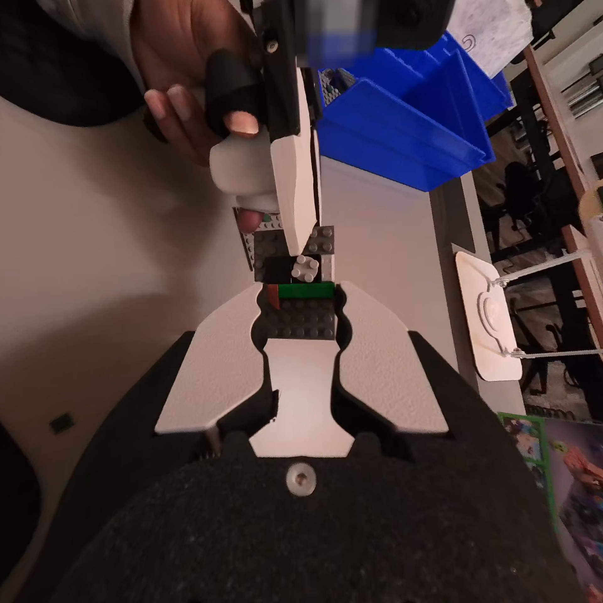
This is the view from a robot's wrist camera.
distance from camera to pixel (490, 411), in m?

0.066 m.

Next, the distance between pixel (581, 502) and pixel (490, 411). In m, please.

0.403 m.

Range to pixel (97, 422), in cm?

15.5 cm.

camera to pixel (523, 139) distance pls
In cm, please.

399.5 cm.

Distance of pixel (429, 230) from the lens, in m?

0.429 m.

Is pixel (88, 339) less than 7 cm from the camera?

No.

